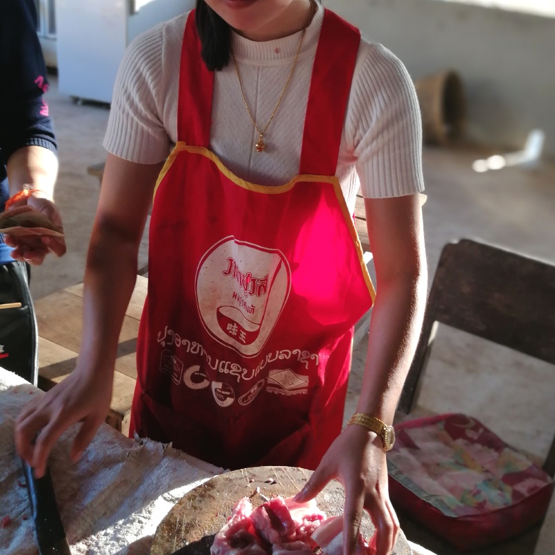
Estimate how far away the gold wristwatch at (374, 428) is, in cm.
75.0
